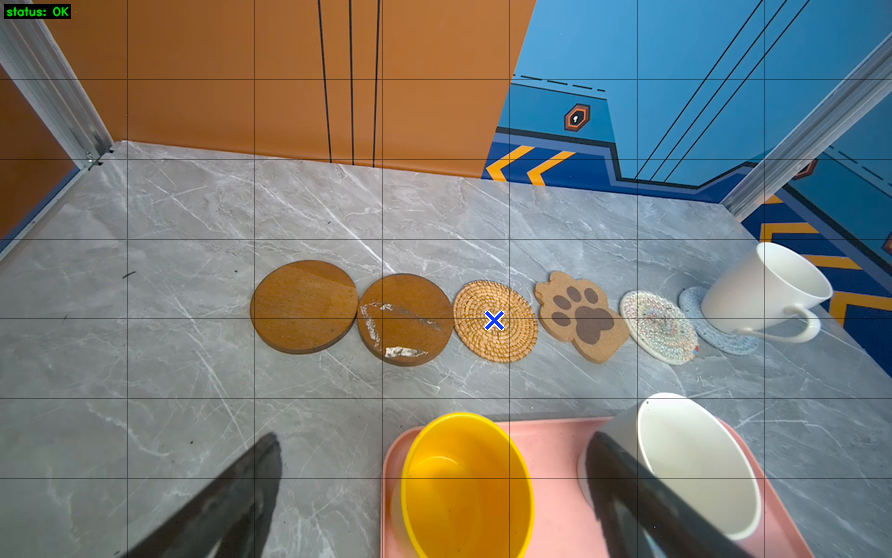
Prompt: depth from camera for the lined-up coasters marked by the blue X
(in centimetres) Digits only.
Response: 37.8

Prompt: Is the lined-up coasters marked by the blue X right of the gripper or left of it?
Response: right

